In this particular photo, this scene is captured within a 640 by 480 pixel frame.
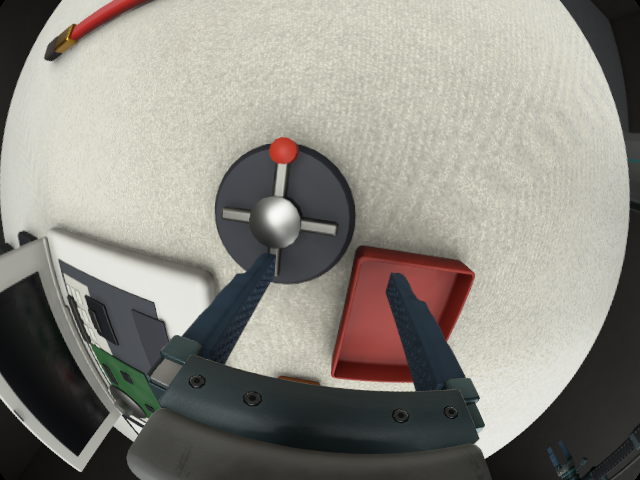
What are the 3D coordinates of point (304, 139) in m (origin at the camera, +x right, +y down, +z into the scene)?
(-0.012, -0.076, 0.170)

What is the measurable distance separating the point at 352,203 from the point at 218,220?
3.99 inches

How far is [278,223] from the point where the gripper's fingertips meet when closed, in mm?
52

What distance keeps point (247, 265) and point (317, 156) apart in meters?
0.098

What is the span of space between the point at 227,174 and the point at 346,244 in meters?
0.102

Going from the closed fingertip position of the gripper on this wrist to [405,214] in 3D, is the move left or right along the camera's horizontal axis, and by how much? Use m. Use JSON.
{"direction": "right", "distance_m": 0.059}

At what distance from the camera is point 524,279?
0.188 meters

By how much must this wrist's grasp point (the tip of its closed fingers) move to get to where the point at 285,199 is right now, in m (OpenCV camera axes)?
(-0.031, -0.050, -0.015)

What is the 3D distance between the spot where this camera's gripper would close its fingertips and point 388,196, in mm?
74

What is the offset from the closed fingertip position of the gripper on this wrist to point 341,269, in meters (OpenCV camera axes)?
(0.009, 0.001, 0.032)

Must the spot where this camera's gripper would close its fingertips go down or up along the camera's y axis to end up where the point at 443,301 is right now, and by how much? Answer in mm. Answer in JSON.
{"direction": "down", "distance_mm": 33}

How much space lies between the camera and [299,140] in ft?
0.558

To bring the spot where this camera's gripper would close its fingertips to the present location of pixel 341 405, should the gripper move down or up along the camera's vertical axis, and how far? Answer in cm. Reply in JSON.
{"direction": "down", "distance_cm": 1.7}

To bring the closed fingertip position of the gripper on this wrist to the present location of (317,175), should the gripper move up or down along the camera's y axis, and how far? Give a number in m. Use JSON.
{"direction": "up", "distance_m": 0.068}

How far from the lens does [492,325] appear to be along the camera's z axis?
0.207 meters

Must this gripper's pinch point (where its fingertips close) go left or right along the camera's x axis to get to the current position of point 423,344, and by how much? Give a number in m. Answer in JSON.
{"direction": "right", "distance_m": 0.036}

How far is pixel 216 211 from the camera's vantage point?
17.0 cm

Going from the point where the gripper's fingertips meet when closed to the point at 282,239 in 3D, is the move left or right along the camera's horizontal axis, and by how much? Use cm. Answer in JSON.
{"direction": "left", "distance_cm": 3.3}

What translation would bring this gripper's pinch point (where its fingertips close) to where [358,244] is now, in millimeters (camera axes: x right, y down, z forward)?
(22, -21, 25)

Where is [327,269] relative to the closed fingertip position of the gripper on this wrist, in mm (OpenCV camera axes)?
(-3, -2, 13)
